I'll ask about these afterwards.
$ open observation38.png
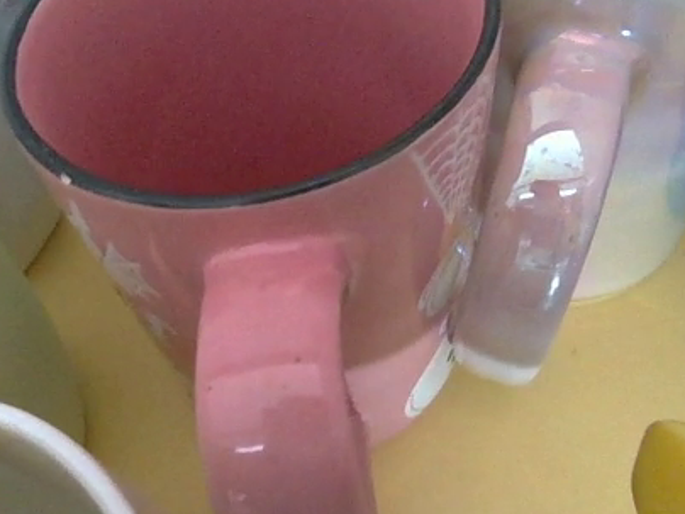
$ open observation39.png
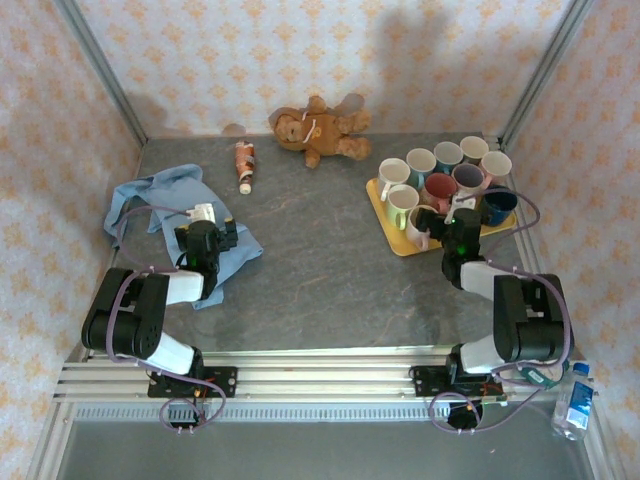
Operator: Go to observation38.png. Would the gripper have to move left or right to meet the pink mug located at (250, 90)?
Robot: left
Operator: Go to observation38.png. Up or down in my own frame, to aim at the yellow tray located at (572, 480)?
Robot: down
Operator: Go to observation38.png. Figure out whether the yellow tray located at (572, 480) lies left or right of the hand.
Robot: right
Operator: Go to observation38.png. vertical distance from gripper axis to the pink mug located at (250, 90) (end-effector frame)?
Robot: up by 1.0 in
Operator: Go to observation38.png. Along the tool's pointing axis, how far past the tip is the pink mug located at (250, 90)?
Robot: 3.5 in
